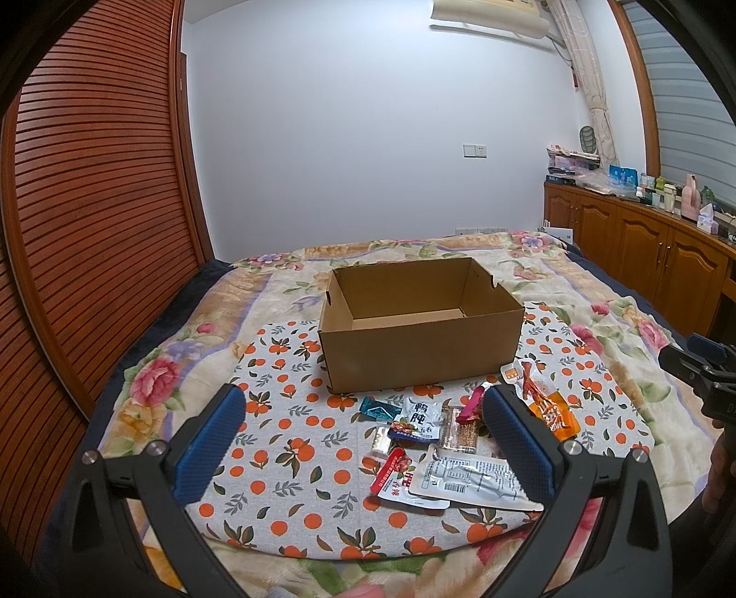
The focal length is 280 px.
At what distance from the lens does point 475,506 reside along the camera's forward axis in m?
0.245

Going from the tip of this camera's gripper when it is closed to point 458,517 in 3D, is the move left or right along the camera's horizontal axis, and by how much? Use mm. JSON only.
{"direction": "right", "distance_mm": 104}

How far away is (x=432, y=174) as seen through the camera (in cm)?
173.2

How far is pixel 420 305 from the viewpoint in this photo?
24.83 inches

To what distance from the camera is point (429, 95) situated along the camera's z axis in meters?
1.469

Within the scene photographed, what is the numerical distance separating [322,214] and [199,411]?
65.14 inches

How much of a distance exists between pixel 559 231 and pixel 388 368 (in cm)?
185.7

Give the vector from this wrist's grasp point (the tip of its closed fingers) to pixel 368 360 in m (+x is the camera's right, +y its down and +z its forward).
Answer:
(0.005, 0.045, 0.276)

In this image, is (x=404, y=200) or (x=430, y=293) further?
(x=404, y=200)

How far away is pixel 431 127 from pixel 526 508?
1.977 m

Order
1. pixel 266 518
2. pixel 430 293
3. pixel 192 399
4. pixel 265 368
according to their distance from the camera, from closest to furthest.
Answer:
1. pixel 266 518
2. pixel 192 399
3. pixel 265 368
4. pixel 430 293

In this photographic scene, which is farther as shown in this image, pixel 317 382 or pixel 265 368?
pixel 265 368

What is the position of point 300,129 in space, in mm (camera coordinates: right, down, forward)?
(-426, -1155, 1569)

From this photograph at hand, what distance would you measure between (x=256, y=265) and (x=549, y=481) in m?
1.138

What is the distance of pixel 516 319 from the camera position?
38.5 centimetres

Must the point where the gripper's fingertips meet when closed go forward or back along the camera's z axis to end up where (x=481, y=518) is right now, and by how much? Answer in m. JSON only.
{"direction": "forward", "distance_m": 0.099}

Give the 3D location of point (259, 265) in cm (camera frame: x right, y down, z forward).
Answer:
(-42.1, -15.9, 106.5)

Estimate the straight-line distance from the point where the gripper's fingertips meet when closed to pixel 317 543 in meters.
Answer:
0.248

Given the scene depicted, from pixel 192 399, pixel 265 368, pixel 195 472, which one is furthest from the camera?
pixel 265 368

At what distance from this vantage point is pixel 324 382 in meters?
0.469

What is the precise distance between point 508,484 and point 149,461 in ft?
1.137

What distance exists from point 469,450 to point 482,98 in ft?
6.903

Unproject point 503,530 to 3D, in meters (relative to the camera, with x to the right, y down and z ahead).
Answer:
(0.152, 0.249, 0.211)

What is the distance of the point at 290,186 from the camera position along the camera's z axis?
1749mm

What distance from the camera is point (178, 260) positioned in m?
0.797

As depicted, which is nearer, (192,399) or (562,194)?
(192,399)

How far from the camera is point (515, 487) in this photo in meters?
0.246
